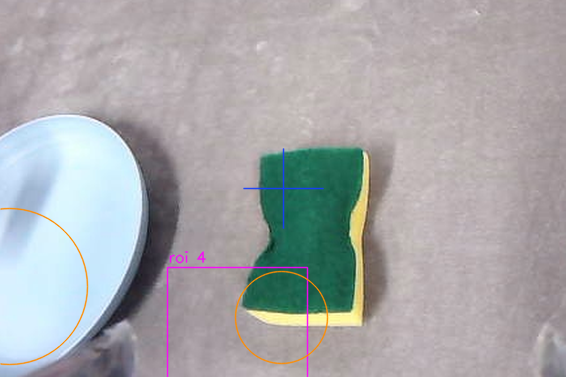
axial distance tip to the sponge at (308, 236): 19.4 centimeters
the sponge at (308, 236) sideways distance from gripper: 1.8 centimeters to the left
